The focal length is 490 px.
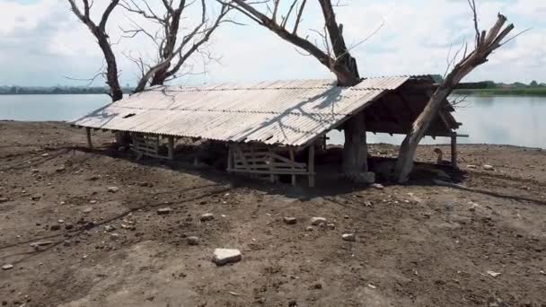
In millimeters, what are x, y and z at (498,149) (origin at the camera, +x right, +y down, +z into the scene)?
(7884, -141, 16938)

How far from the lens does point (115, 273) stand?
232 inches

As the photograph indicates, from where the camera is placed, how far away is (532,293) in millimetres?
5539

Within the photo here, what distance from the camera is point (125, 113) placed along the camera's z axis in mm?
15734

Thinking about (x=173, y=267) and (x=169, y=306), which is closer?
(x=169, y=306)

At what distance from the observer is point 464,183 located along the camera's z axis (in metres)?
10.4

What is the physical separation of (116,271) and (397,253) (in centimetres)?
359

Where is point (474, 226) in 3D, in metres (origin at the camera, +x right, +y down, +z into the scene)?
(3.10, 1.13, 7.46)

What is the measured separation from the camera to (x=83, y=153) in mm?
14289

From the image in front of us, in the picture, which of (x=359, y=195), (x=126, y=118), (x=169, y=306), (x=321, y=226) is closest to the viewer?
(x=169, y=306)

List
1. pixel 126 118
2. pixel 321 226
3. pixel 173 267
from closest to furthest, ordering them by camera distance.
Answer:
pixel 173 267 < pixel 321 226 < pixel 126 118

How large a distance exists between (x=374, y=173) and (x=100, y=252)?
5946 mm

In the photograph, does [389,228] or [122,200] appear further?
[122,200]

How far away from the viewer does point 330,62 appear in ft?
38.3

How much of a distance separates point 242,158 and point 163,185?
1.75m

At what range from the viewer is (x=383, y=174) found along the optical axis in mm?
11141

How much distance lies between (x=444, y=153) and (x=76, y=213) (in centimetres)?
1157

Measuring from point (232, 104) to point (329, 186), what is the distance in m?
4.30

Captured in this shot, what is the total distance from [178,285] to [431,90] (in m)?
7.82

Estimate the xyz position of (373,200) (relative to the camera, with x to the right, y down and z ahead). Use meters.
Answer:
(1.80, 0.85, 8.73)

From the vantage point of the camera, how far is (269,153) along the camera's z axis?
9.89 metres

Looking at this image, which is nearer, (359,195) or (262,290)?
(262,290)

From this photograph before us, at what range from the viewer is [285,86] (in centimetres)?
1313
